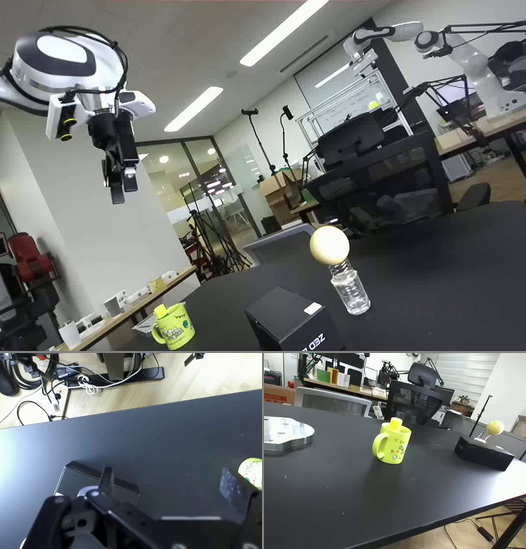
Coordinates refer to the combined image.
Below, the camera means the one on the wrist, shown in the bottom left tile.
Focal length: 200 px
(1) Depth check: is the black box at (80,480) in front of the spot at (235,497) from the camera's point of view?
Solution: no
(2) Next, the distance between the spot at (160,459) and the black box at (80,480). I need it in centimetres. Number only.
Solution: 23.0
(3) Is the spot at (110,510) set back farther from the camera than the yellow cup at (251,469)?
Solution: no
